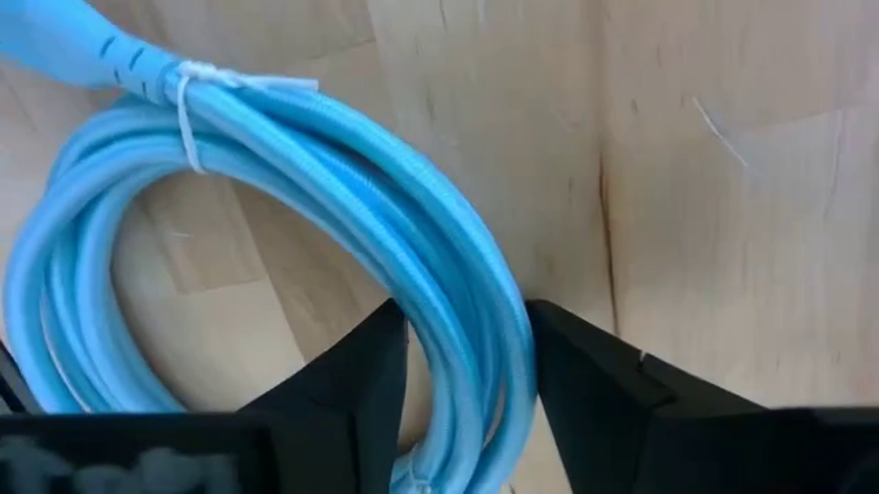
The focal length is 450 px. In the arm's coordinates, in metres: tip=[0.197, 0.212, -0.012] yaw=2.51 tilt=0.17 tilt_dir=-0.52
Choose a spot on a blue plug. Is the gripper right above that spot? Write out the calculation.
Blue plug: at (59, 36)
Going straight down, the gripper lands at: (481, 322)
Gap right in the image ≈ -0.079 m
Gap up in the image ≈ 0.062 m
Image right, in the arm's axes = (cos(yaw), sin(yaw)) = (cos(2.51), sin(2.51)) = (-0.807, 0.590)
Image up, in the arm's axes = (-sin(yaw), cos(yaw)) = (-0.590, -0.807)
Move = gap right × image right + gap up × image up = -0.079 × (-0.807, 0.590) + 0.062 × (-0.590, -0.807) = (0.027, -0.097) m
Target = tip + move = (0.197, 0.212) + (0.027, -0.097) = (0.224, 0.115) m
Length of the move = √(0.027² + (-0.097)²) = 0.101 m
Lined up (within 0.02 m)? 0.101 ≥ 0.02, so no
